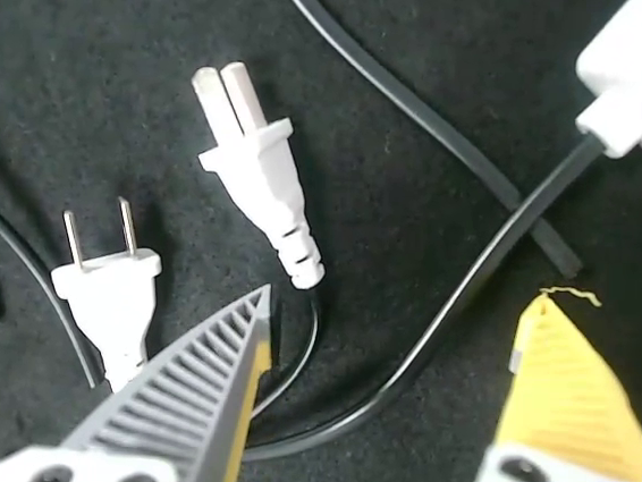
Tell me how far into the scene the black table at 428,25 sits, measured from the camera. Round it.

12 cm

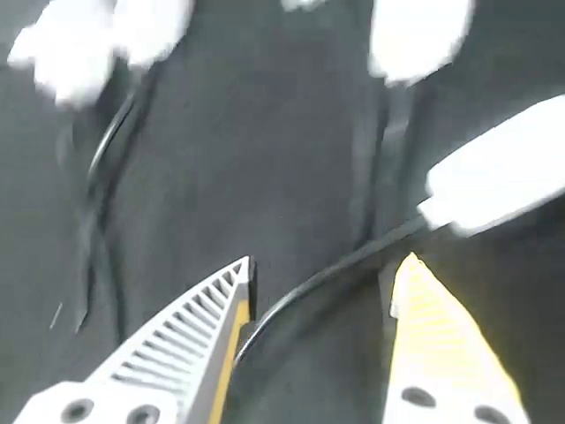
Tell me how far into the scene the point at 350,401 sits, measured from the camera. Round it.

15 cm

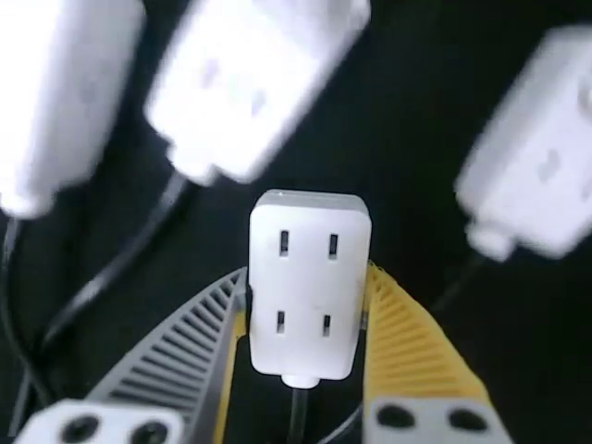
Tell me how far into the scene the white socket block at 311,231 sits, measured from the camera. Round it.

11 cm

